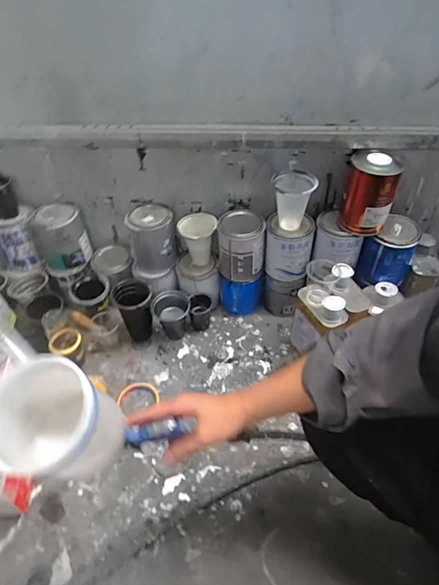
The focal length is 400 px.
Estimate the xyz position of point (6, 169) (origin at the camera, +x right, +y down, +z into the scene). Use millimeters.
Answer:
(-494, -285, 922)

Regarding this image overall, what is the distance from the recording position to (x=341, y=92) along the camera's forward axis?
77.3 centimetres

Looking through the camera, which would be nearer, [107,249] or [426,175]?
[426,175]

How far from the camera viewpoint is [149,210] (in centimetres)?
94.4

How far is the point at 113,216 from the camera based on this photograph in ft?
3.355

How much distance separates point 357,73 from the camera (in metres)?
0.711

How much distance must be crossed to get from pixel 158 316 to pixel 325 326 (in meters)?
0.409

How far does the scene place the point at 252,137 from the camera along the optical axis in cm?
79.2

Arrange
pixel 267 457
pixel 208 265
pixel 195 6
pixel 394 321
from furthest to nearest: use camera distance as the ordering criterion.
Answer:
pixel 208 265 → pixel 267 457 → pixel 195 6 → pixel 394 321

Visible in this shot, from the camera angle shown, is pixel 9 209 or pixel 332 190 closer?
pixel 332 190

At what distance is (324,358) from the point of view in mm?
472

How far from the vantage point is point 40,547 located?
0.698 meters

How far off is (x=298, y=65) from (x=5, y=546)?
0.974 m

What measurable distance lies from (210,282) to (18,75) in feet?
1.931

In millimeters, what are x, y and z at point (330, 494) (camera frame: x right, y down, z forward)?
(210, 380, 750)

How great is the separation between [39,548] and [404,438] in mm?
640

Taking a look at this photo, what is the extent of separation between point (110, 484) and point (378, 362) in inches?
23.53

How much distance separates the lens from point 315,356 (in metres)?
0.486

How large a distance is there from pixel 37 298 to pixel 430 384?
0.827 m

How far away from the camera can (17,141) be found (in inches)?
33.93

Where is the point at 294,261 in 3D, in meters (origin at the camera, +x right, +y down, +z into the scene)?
(0.172, -0.070, 0.909)

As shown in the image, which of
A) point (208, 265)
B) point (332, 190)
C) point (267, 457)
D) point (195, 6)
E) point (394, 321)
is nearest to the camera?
point (394, 321)

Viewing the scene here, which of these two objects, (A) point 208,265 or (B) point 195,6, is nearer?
(B) point 195,6
